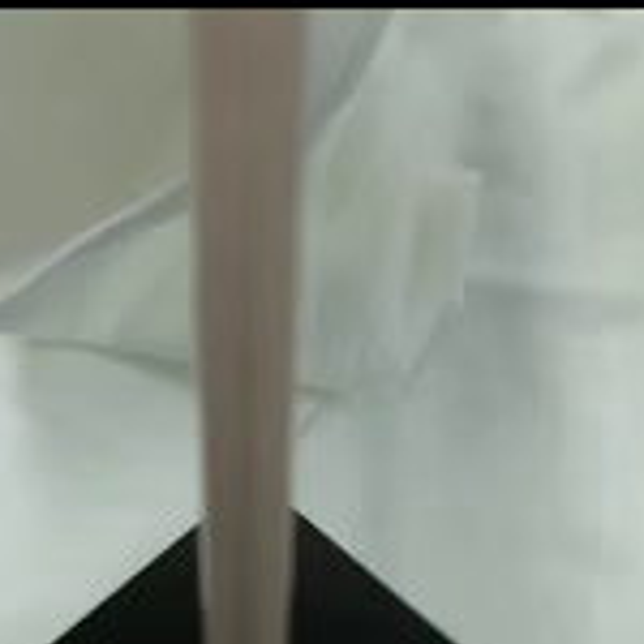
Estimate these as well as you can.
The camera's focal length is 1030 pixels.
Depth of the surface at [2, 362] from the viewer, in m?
It's roughly 0.268 m from the lens.

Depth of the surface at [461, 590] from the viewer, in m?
It's roughly 0.309 m from the lens.

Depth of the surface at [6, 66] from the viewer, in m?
It's roughly 0.270 m from the lens.

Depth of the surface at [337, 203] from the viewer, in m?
It's roughly 0.312 m from the lens.

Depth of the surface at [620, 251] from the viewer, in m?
It's roughly 0.346 m from the lens.

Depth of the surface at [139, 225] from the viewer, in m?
It's roughly 0.279 m from the lens.

